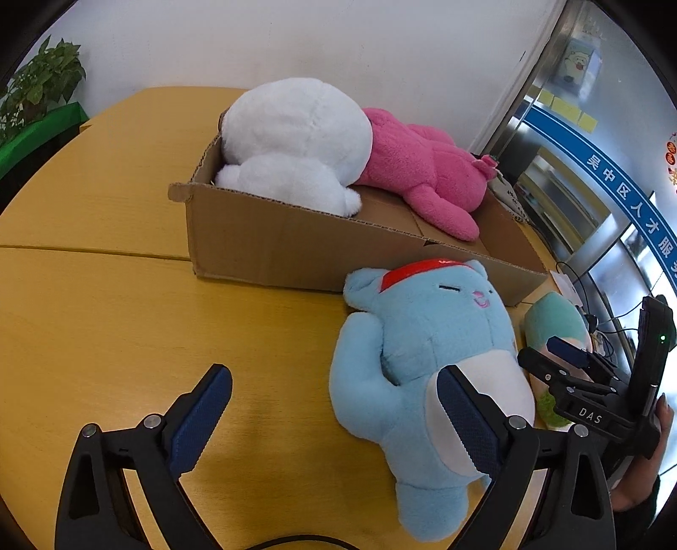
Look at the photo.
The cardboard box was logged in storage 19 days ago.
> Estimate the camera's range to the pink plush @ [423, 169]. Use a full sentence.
The photo places the pink plush @ [423, 169] at a depth of 34 cm.
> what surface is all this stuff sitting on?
a yellowish wooden table
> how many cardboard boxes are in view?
one
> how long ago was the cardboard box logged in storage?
19 days ago
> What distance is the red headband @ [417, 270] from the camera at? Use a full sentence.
The camera sees the red headband @ [417, 270] at a depth of 18 cm.
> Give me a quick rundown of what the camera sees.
An open cardboard box holding a white plush and a pink plush sits on a yellowish wooden table, with a light blue plush wearing a red headband lying in front of it. Dark gripper jaws are in the foreground, and a hand holds another black gripper device at the right near a green plush-like item. A leafy plant is at the upper left, and there's a glass partition with a blue sign on the right.
